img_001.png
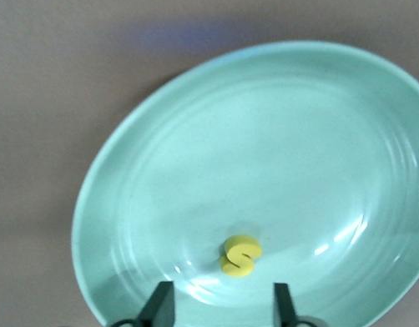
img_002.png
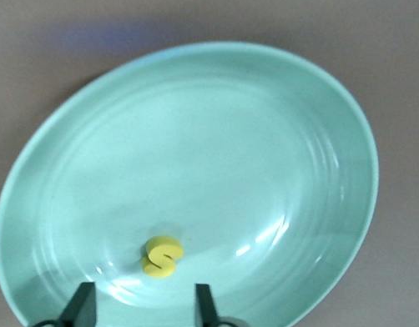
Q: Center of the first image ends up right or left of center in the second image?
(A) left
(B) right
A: A
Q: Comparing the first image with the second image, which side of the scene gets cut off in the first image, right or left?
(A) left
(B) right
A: B
